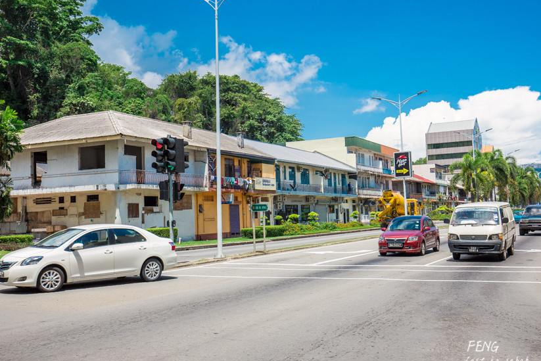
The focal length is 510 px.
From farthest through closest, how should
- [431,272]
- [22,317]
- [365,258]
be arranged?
1. [365,258]
2. [431,272]
3. [22,317]

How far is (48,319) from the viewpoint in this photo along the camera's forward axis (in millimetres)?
8599

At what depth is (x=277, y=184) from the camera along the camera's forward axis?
50.1 metres

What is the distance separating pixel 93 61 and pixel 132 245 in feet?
152

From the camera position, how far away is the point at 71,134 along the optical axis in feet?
110

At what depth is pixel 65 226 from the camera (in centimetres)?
3410

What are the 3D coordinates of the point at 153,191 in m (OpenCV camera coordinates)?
(-7.86, 0.75, 34.47)

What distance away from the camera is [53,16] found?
51323 millimetres

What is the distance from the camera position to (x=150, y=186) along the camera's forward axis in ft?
108

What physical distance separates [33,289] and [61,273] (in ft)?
2.81

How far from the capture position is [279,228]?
132 ft

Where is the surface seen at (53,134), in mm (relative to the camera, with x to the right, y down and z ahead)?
(-14569, -3099, 34591)

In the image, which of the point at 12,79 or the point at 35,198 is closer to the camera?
the point at 35,198

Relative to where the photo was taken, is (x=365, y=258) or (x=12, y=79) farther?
(x=12, y=79)

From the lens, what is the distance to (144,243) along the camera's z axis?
13.5 meters

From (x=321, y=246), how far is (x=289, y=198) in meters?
27.3

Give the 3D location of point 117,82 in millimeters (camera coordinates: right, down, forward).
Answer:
(-19161, -12327, 64351)

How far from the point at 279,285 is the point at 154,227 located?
22.0 metres

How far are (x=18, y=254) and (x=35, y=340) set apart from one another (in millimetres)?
5289

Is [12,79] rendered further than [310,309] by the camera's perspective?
Yes

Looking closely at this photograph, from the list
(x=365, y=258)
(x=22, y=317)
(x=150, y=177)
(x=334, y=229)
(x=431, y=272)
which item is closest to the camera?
(x=22, y=317)

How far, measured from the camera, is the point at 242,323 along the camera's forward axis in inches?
313

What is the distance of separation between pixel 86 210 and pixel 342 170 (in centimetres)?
3597
